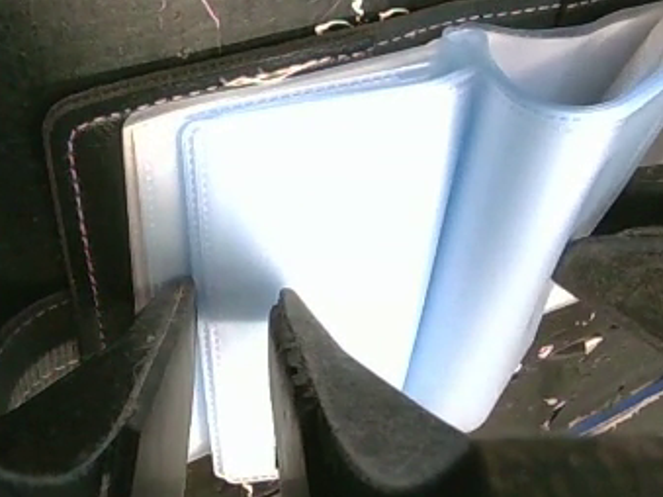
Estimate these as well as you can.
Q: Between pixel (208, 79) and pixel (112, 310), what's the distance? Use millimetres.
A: 48
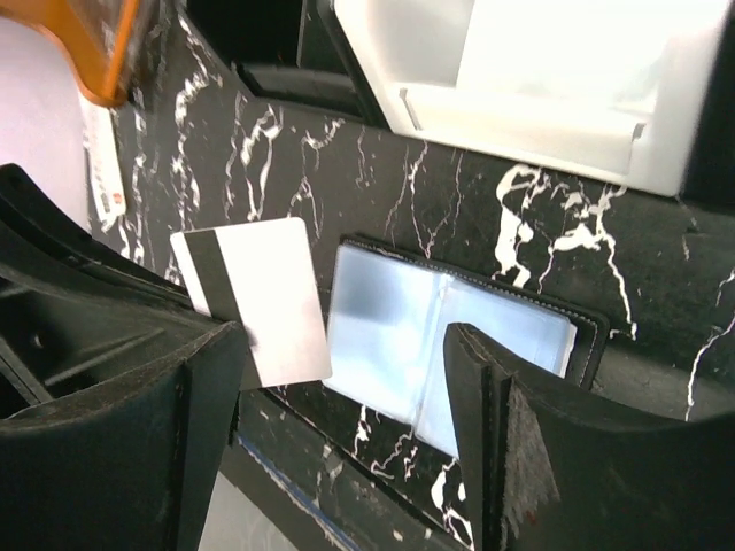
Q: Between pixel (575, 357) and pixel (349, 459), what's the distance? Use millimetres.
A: 188
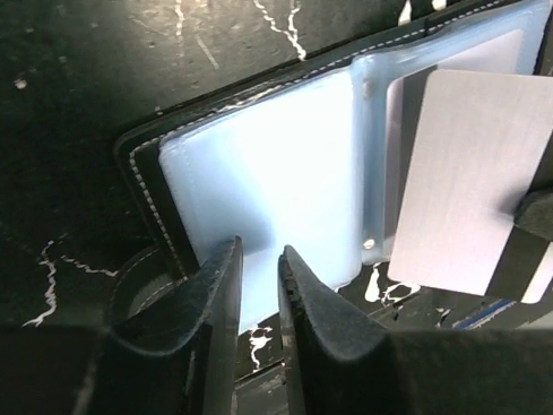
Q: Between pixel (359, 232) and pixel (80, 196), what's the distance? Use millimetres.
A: 103
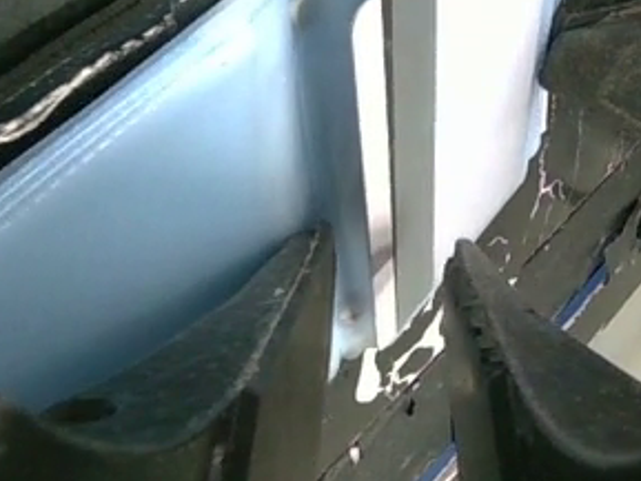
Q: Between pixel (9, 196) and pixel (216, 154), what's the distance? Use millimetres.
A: 28
